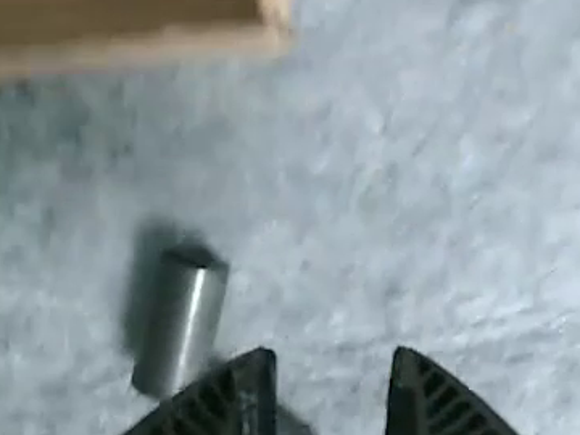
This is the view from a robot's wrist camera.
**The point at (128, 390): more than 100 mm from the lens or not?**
yes

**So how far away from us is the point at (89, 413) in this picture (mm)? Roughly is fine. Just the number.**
187

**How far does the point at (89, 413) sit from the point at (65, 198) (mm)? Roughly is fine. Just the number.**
55

